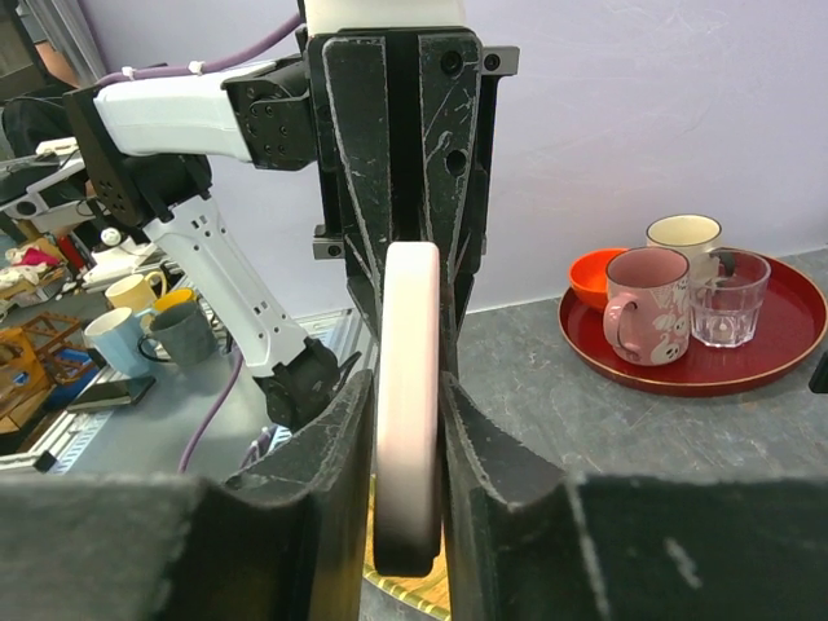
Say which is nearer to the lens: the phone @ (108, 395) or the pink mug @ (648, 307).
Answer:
pink mug
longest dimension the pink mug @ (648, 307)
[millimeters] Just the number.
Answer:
137
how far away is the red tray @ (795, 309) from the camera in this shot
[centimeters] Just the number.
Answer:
60.6
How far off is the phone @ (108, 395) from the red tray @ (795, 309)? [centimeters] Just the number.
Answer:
101.7
